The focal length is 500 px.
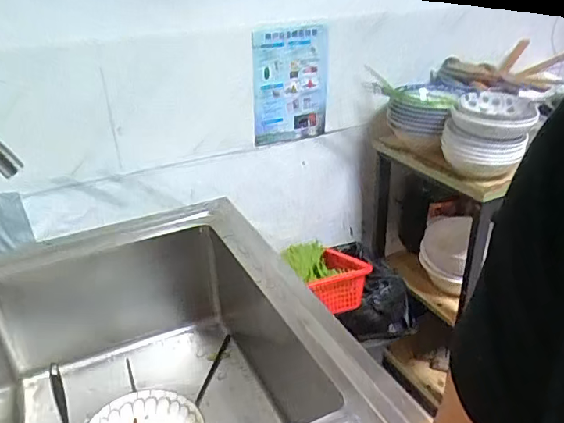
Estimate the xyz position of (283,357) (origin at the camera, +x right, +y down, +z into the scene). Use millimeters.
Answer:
(4, 309, 1063)

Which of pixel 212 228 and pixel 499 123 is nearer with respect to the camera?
pixel 212 228

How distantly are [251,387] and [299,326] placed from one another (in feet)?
0.98

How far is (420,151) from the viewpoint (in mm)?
1271

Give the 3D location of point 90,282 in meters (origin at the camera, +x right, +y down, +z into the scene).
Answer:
(-0.368, 0.137, 0.968)

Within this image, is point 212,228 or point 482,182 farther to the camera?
point 482,182

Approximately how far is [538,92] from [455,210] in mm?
389

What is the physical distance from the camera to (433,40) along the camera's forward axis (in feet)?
4.54

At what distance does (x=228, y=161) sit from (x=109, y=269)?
42.5 centimetres

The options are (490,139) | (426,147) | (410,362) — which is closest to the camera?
(490,139)

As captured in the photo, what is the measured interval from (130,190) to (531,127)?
0.92m

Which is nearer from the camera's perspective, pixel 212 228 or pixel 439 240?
pixel 212 228

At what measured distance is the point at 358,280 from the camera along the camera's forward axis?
1.21m

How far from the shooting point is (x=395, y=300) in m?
1.31

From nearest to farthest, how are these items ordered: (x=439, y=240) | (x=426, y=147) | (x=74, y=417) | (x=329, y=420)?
1. (x=329, y=420)
2. (x=74, y=417)
3. (x=426, y=147)
4. (x=439, y=240)

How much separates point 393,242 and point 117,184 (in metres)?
0.88

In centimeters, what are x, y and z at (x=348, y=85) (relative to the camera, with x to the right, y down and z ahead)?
(16.7, -31.9, 127.6)

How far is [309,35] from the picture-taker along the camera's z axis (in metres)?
1.17

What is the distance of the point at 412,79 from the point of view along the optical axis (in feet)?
4.52

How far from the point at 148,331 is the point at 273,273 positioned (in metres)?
0.38

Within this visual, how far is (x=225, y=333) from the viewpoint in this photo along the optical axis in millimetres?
1073

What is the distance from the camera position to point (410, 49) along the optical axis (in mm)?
1340

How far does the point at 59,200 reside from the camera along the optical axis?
3.695 ft
